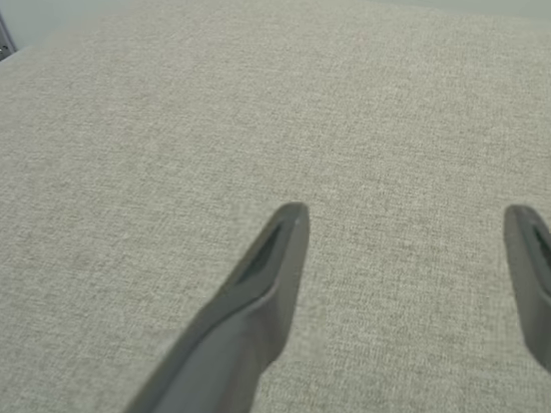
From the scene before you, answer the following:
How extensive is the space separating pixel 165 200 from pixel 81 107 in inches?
4.29

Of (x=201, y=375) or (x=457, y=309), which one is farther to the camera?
(x=457, y=309)

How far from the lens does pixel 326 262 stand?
19.9cm

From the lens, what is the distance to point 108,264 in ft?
0.712

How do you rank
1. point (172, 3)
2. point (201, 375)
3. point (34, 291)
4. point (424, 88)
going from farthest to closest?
point (172, 3)
point (424, 88)
point (34, 291)
point (201, 375)

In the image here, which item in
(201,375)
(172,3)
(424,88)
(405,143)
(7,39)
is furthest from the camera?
(7,39)

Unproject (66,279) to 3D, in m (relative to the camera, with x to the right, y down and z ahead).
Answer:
(-0.081, 0.029, 0.216)

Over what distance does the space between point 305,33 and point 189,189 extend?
0.175 meters

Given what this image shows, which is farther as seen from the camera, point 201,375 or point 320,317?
point 320,317

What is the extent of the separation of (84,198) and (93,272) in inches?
1.87

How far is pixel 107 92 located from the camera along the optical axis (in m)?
0.320

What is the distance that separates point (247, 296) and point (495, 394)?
4.56 inches

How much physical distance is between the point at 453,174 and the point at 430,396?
0.361 ft

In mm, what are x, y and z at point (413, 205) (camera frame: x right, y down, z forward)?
(63, -1, 213)

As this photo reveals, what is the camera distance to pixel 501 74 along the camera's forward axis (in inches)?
11.16

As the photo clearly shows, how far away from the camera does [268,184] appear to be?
0.236 m

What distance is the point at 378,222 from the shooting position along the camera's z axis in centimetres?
20.9

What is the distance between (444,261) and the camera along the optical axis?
18.9 centimetres

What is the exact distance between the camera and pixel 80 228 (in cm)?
23.5

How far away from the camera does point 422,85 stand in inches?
11.13

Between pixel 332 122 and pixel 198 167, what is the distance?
0.243ft

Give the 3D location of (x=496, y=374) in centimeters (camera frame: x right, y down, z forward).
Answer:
(7.5, 5.8, 15.6)

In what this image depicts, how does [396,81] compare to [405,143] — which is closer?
[405,143]
